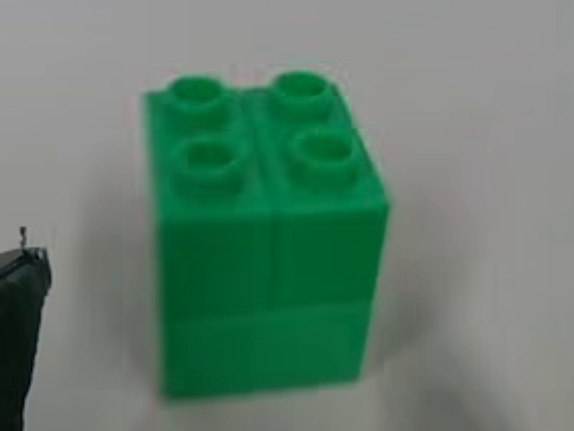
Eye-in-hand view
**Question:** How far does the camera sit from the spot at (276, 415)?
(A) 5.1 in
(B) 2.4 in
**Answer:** A

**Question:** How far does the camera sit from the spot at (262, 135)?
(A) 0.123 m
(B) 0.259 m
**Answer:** A

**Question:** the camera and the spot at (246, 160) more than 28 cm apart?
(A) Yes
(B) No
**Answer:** B

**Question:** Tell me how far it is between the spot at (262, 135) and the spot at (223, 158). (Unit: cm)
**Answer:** 0.9 cm.

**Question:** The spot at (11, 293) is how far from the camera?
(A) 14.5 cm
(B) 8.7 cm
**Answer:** B

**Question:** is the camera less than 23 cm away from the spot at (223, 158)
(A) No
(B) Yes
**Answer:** B

